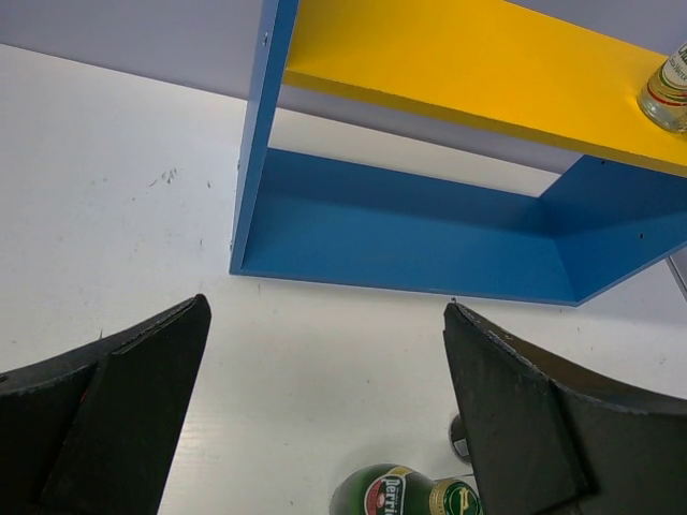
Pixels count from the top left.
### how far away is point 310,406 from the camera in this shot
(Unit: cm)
About 43.3 cm from the camera.

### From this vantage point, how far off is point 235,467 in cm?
The depth is 38.5 cm.

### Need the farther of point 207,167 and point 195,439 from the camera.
Point 207,167 is further away.

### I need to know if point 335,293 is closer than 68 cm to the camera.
yes

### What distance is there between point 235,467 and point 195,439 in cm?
That's roughly 4.5 cm.

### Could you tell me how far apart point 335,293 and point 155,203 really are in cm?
Somewhere around 23.9 cm.

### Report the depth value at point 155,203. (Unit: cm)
That's 49.5 cm.

